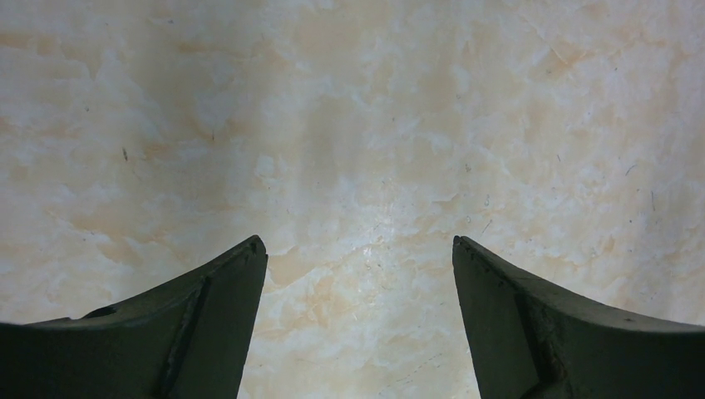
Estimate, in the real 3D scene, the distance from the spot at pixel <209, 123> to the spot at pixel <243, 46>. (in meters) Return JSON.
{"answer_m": 0.059}
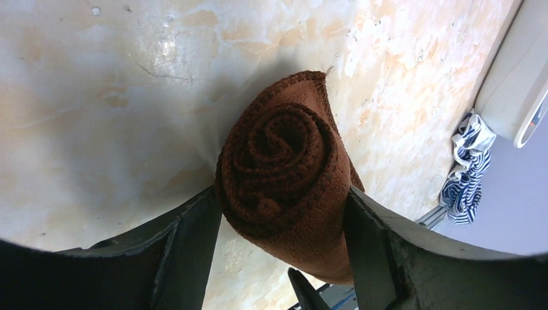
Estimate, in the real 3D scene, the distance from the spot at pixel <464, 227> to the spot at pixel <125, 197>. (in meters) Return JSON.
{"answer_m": 0.818}
